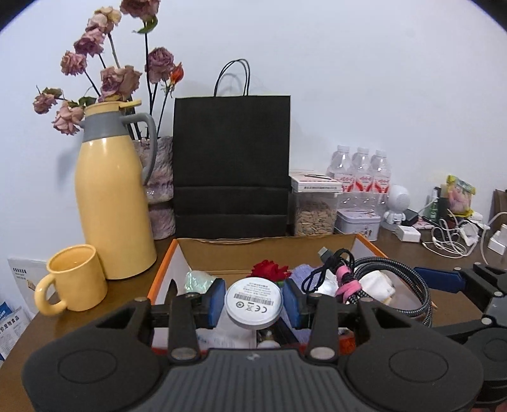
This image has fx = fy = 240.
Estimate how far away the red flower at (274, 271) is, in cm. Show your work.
True size: about 5.3 cm
Endpoints: (253, 266), (290, 275)
Size in pixels = sqrt((290 - 253)^2 + (275 - 266)^2) = 38 px
Depth = focal length * true size / size in pixels = 240 * 5.3 / 38 = 33.5 cm
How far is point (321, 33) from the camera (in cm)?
45.9
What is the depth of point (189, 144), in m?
0.467
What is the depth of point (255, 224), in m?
0.529
